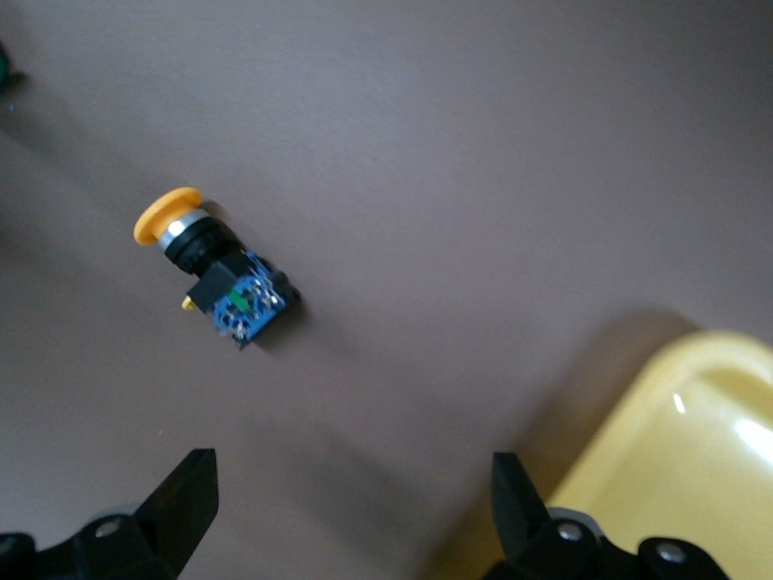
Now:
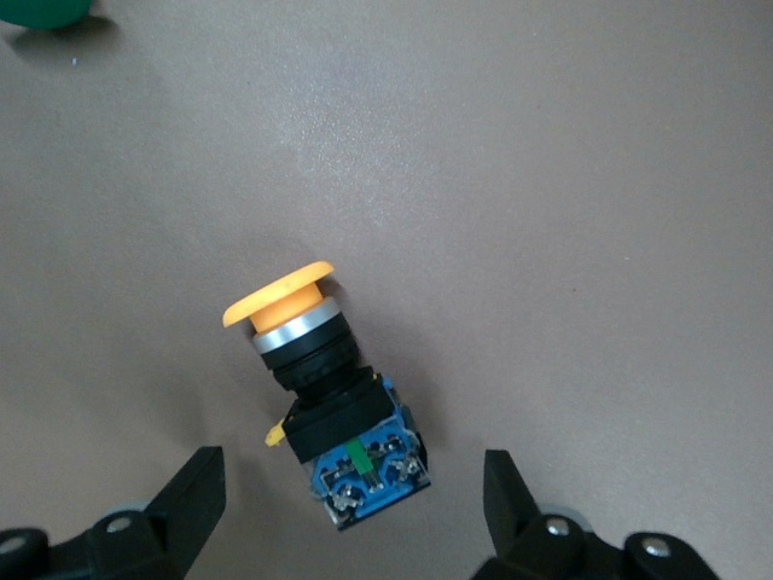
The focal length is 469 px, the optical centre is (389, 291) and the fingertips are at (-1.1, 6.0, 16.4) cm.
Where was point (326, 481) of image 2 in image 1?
[225, 321]
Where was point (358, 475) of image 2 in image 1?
[241, 312]
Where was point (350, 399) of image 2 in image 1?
[221, 265]
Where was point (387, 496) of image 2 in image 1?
[262, 321]
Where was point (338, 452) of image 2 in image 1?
[225, 301]
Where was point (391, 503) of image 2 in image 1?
[266, 325]
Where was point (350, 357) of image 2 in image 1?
[218, 241]
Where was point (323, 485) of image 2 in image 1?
[223, 324]
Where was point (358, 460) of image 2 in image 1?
[238, 303]
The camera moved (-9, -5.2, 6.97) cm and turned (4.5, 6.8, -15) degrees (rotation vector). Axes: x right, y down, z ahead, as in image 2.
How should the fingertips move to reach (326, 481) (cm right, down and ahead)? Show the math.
In image 1: (225, 321)
Lens distortion: small
Corrected for the turn = (225, 321) rotated by (-4.5, -6.8, 15) degrees = (152, 307)
Parallax in x = 152 - 326 = -174 px
Pixels from centre = 152 - 389 = -237 px
Depth = (focal length * move right - pixels from centre * move ahead) / parallax = (469 * (-9) - (-237) * 6.97) / (-174) = (-4221 - (-1651.89)) / (-174) = -2569.11 / (-174) = 14.8 cm
Right of the camera = (x - centre x) * depth / focal length = (326 - 389) * 14.8 / 469 = -2.0 cm
Down from the camera = (y - centre y) * depth / focal length = (481 - 291) * 14.8 / 469 = 6.0 cm
From the fingertips = (right, down, depth) - fingertips = (-2.0, 6.0, 14.8) - (-1.1, 6.0, 16.4) = (-0.9, 0.0, -1.6) cm
Between the fingers? yes
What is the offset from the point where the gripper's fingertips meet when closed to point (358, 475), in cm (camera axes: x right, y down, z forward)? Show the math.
In image 1: (241, 312)
Lens distortion: small
Corrected for the turn = (241, 312) rotated by (-4.5, -6.8, 15) degrees = (172, 302)
Parallax in x = 172 - 358 = -186 px
Pixels from centre = 172 - 389 = -217 px
Depth = (focal length * move right - pixels from centre * move ahead) / parallax = (469 * (-9) - (-217) * 6.97) / (-186) = (-4221 - (-1512.49)) / (-186) = -2708.51 / (-186) = 14.6 cm
Right of the camera = (x - centre x) * depth / focal length = (358 - 389) * 14.6 / 469 = -1.0 cm
Down from the camera = (y - centre y) * depth / focal length = (475 - 291) * 14.6 / 469 = 5.7 cm
From the fingertips = (right, down, depth) - fingertips = (-1.0, 5.7, 14.6) - (-1.1, 6.0, 16.4) = (0.1, -0.3, -1.8) cm
Between the fingers? yes
